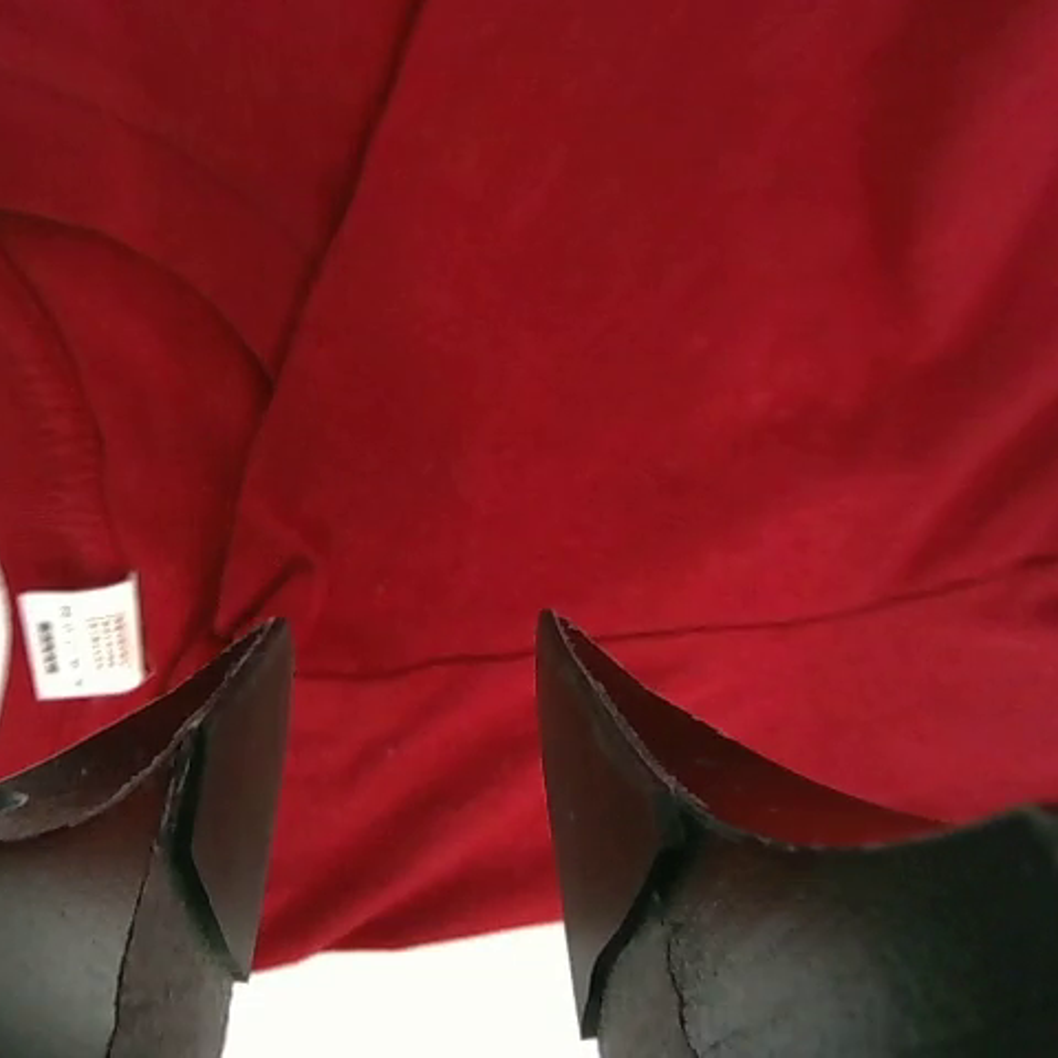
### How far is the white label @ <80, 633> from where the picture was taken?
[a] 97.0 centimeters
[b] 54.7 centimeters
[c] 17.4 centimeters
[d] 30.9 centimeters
c

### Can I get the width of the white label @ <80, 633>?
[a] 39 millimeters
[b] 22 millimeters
b

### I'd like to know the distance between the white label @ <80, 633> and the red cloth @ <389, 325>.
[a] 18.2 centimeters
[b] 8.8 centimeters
b

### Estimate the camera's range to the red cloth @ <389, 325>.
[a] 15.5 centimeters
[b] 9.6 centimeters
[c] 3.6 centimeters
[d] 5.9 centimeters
a

